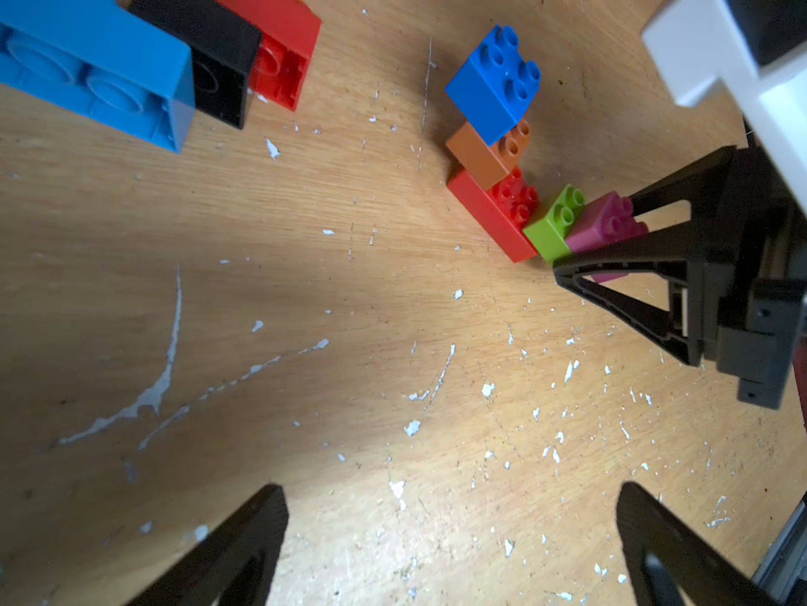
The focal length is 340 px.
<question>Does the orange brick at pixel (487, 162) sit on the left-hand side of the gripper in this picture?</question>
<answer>no</answer>
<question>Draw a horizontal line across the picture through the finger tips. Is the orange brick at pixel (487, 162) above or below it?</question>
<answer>above</answer>
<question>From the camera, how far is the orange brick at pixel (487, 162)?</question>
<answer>~6.8 inches</answer>
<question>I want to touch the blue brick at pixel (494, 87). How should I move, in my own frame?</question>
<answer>right by 0.9 inches; up by 4.0 inches; forward by 4.2 inches</answer>
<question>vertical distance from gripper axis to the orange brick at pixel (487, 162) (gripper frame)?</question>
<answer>up by 2.8 inches</answer>
